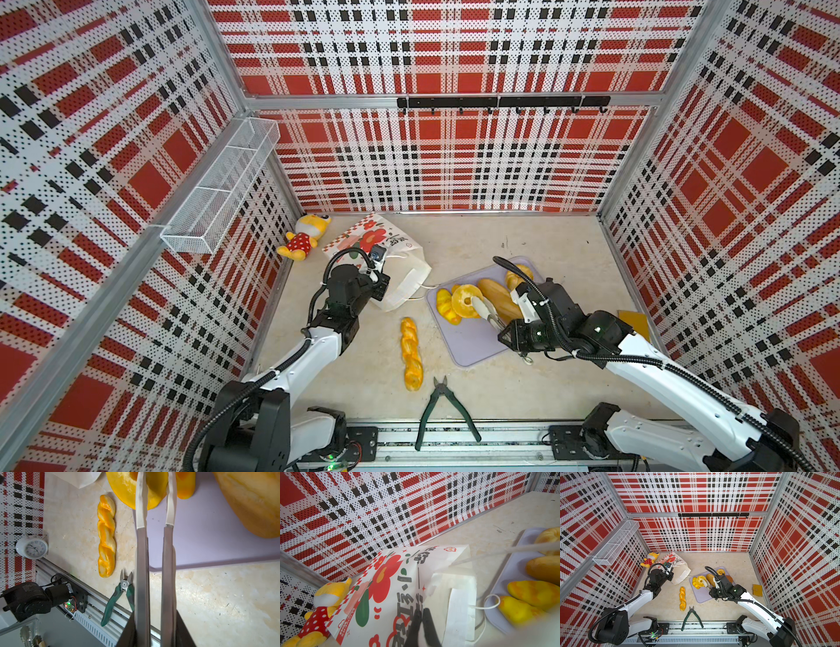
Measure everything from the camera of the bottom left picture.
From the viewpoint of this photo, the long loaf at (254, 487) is 5 inches away.
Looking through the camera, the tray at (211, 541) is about 8 inches away.
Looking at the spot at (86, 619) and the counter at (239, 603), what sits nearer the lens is the counter at (239, 603).
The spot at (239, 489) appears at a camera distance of 5 inches.
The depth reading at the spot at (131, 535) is 12 inches.
